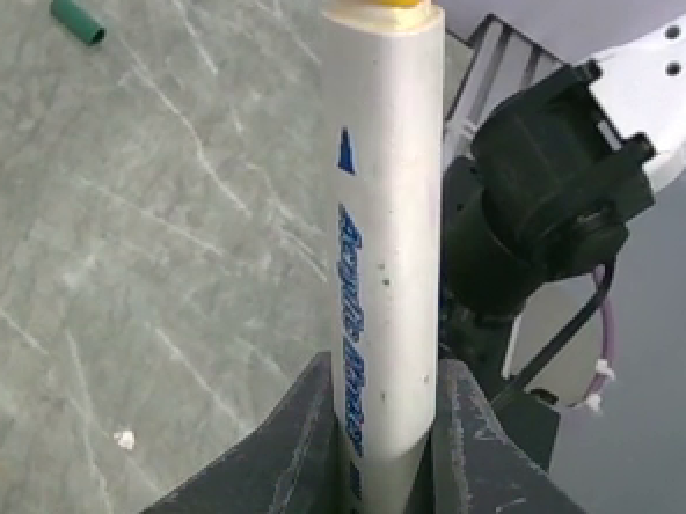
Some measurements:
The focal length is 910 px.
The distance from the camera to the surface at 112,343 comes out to 41.5 centimetres.
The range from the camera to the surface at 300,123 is 55.7 centimetres.
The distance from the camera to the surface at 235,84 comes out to 55.1 centimetres.
